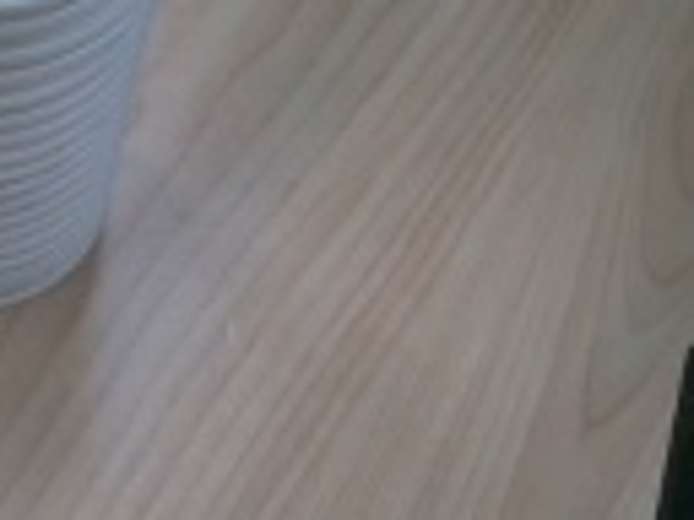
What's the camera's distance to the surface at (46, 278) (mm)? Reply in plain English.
In this image, the depth of the surface at (46, 278) is roughly 255 millimetres.

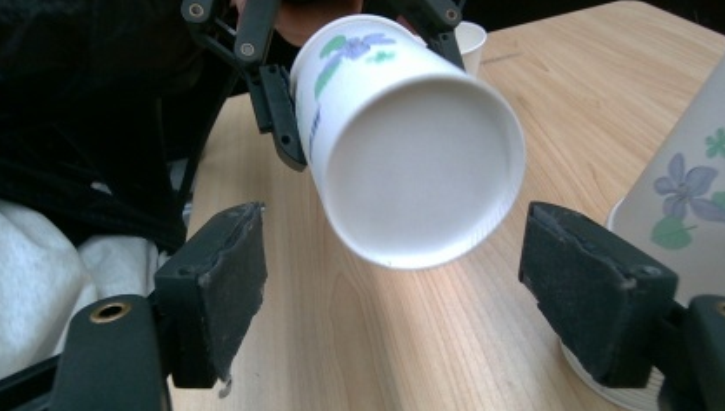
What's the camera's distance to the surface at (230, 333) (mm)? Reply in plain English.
In this image, the depth of the surface at (230, 333) is roughly 77 millimetres.

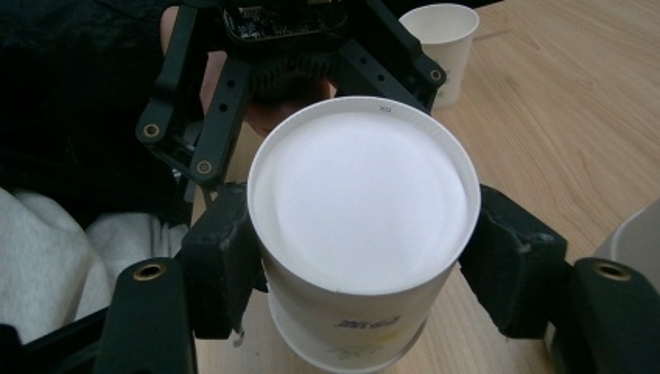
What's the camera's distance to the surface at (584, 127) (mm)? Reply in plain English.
In this image, the depth of the surface at (584, 127) is roughly 298 millimetres.

